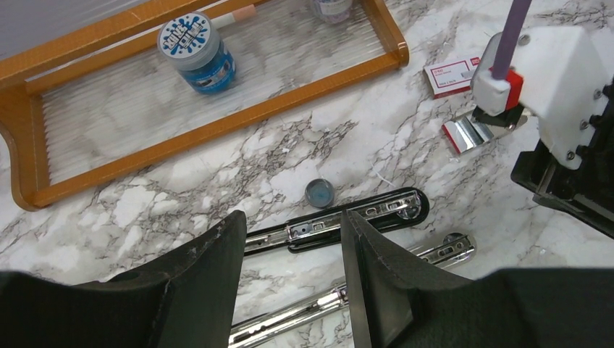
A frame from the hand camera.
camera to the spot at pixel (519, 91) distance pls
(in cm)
16.7 cm
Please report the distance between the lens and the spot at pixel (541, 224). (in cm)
31.8 cm
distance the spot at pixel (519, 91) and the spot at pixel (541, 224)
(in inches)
8.6 in
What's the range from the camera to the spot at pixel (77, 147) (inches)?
16.4 in
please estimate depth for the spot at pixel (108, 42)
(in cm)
26.2 cm
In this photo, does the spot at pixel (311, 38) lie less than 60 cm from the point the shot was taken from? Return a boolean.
true
